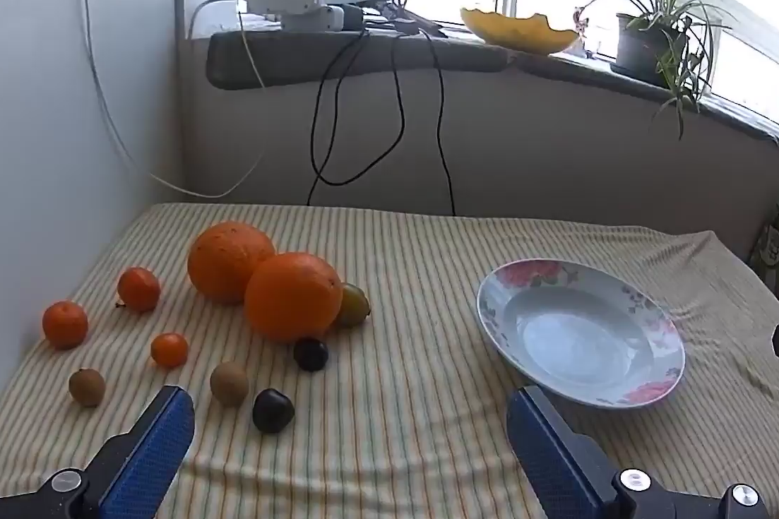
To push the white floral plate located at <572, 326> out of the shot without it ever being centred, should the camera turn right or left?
left
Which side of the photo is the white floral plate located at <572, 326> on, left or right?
right
